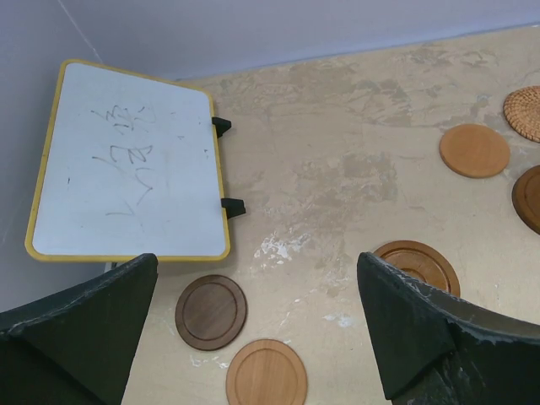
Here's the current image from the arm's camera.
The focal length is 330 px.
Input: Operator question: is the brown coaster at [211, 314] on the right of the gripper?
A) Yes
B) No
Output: B) No
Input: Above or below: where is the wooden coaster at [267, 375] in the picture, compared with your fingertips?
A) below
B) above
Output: A) below
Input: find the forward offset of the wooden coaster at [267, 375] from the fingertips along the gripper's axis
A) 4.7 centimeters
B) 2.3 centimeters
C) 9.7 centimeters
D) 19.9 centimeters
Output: B) 2.3 centimeters
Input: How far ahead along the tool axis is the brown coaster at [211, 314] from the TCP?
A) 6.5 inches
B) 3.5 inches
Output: B) 3.5 inches
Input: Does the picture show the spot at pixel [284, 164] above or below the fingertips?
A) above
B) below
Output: A) above
